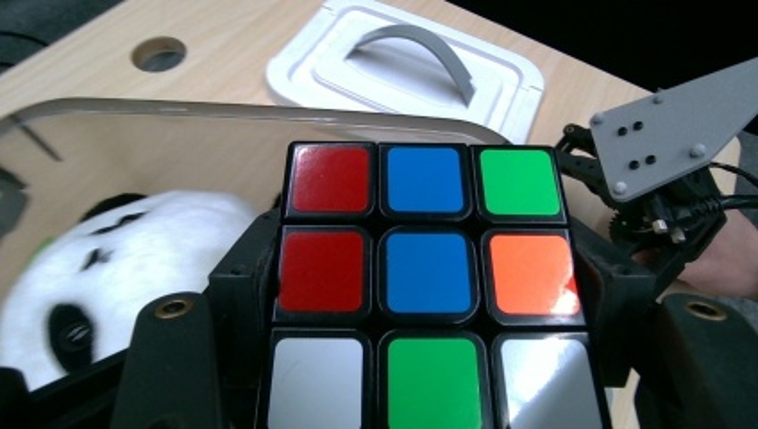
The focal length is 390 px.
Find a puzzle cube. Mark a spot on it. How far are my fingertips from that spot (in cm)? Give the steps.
Where the fingertips would meet: at (412, 240), depth ≈ 11.4 cm
Puzzle cube: at (428, 276), depth ≈ 7.5 cm
Ahead = object depth - fingertip depth = 7.5 - 11.4 = -3.9 cm
Right of the fingertips ≈ 0.0 cm
Down from the fingertips ≈ 0.4 cm
Total distance = sqrt(ahead^2 + right^2 + down^2) = sqrt((-3.9)^2 + 0.0^2 + 0.4^2) = 3.9 cm
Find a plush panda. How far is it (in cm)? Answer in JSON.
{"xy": [115, 260], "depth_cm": 14.1}
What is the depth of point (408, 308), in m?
0.072
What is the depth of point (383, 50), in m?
0.383
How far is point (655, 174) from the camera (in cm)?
18.5
